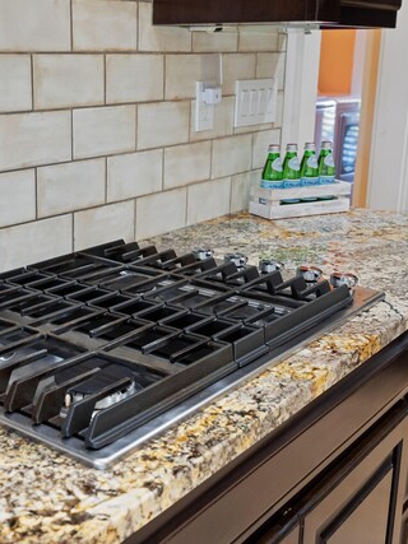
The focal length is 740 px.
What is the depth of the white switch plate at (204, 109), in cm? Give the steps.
Endpoints: (201, 81), (198, 132)
Real size ≈ 13.1 cm
Size in the image = √((201 − 198)² + (132 − 81)²) = 51 px
Distance = focal length × real size ÷ size in the image = 740 × 13.1 ÷ 51 = 190.1 cm
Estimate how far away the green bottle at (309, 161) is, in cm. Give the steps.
Endpoints: (309, 142), (309, 185)
Real size ≈ 12.1 cm
Size in the image = 185 − 142 = 43 px
Distance = focal length × real size ÷ size in the image = 740 × 12.1 ÷ 43 = 208.2 cm
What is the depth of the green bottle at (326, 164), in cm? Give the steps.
Endpoints: (325, 140), (327, 183)
Real size ≈ 12.2 cm
Size in the image = √((327 − 325)² + (183 − 140)²) = 43 px
Distance = focal length × real size ÷ size in the image = 740 × 12.2 ÷ 43 = 210.0 cm
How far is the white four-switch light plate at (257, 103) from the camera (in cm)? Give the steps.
Endpoints: (255, 79), (255, 126)
Real size ≈ 13.4 cm
Size in the image = 126 − 79 = 47 px
Distance = focal length × real size ÷ size in the image = 740 × 13.4 ÷ 47 = 211.0 cm
